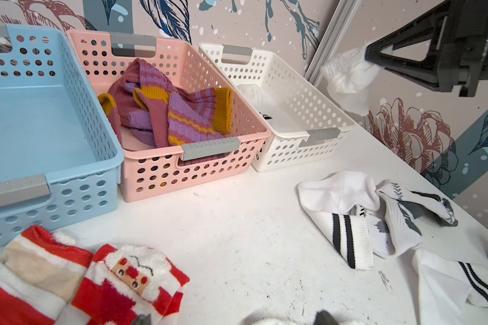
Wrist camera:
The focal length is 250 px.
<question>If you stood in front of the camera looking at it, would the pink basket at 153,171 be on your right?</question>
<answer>yes</answer>
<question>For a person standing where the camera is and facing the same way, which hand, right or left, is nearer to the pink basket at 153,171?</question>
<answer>left</answer>
